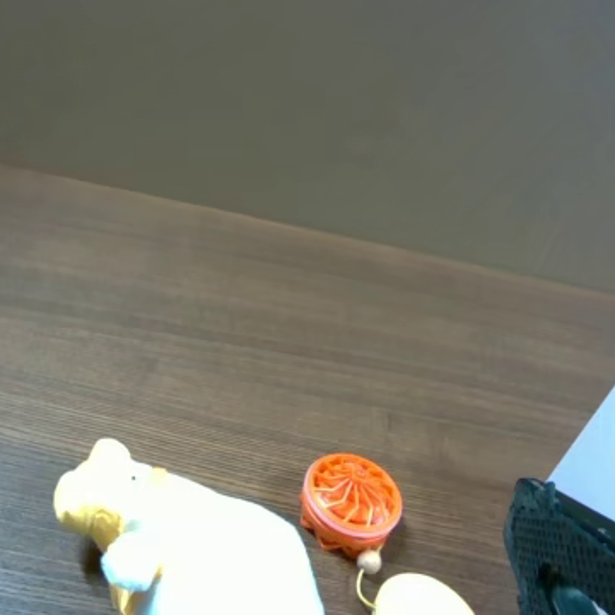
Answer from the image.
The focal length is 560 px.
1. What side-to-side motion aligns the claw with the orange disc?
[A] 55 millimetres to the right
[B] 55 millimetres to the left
A
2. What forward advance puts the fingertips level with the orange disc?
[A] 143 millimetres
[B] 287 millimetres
A
